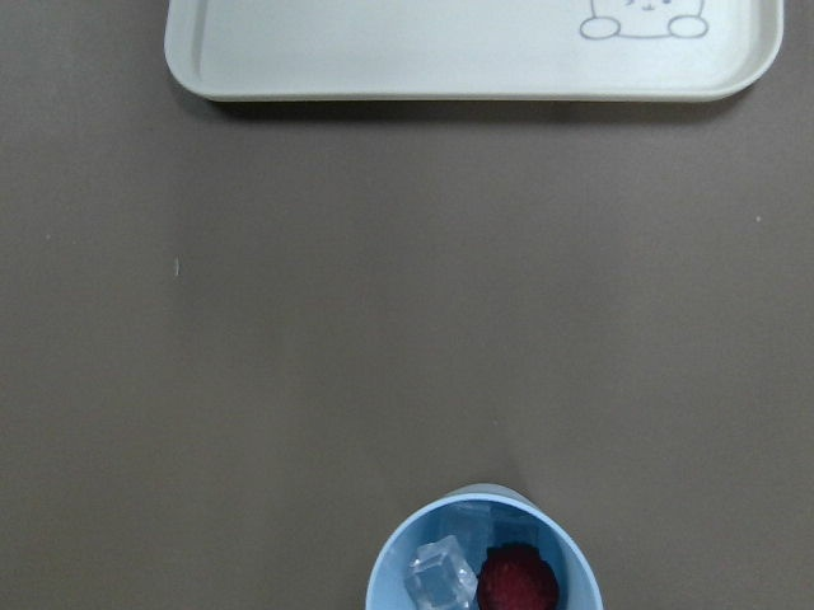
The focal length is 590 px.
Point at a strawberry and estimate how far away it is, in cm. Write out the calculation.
Location: (515, 581)
Edge pixels: (478, 577), (555, 577)
Span in pixels = 555 - 478 = 77 px
Actual span ≈ 3.1 cm
Depth = focal length * actual span / span in pixels = 590 * 3.1 / 77 = 23.8 cm
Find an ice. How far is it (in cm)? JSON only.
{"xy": [441, 583], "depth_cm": 24.9}
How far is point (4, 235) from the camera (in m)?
0.329
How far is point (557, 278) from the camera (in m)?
0.279
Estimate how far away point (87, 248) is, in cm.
32.0
